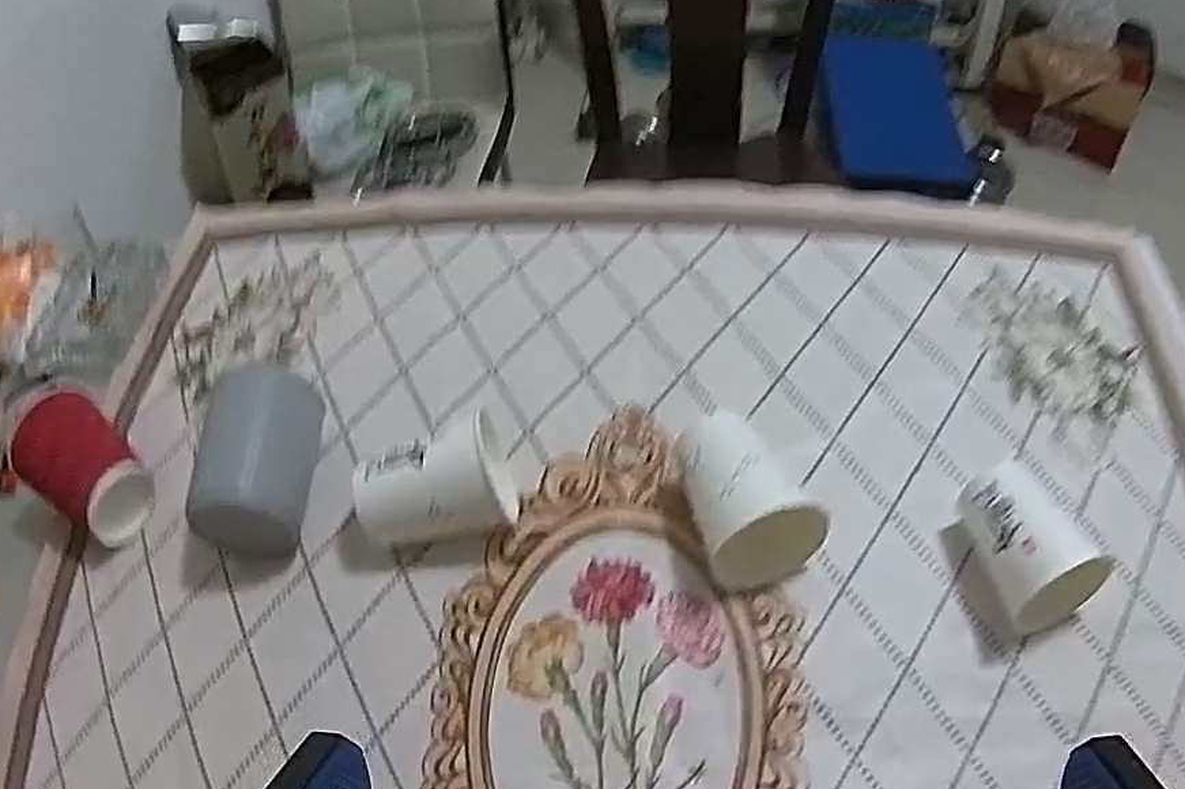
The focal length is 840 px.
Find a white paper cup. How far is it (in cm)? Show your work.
Position in the image: (761, 527)
Endpoints: (679, 443), (794, 573)
Apparent size = √((794 - 679)² + (573 - 443)²) = 174 px
Real size ≈ 10.3 cm
Distance from the camera = focal length · real size / apparent size = 840 · 10.3 / 174 = 49.7 cm
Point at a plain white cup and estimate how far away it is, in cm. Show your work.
Position in the image: (436, 490)
Endpoints: (414, 445), (447, 537)
Apparent size = √((447 - 414)² + (537 - 445)²) = 98 px
Real size ≈ 5.7 cm
Distance from the camera = focal length · real size / apparent size = 840 · 5.7 / 98 = 48.9 cm
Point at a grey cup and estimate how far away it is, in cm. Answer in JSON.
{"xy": [255, 465], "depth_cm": 45.2}
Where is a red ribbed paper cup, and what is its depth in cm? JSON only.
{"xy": [74, 459], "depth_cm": 45.3}
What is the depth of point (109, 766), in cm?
41.5
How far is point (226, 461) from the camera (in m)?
0.444
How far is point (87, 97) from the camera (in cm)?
71.6
